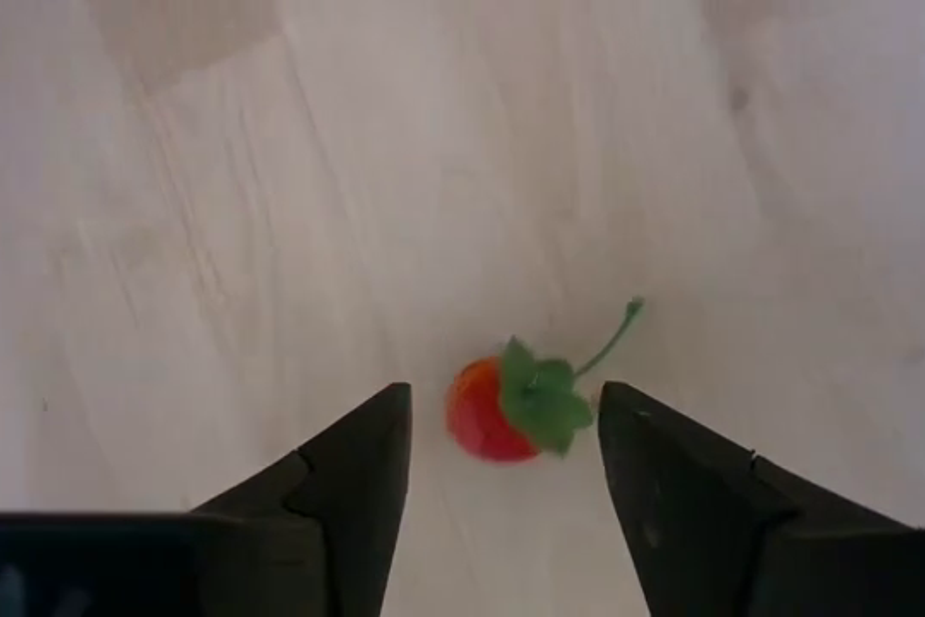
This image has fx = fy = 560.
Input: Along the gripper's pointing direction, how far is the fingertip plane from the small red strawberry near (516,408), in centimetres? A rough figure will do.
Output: 1
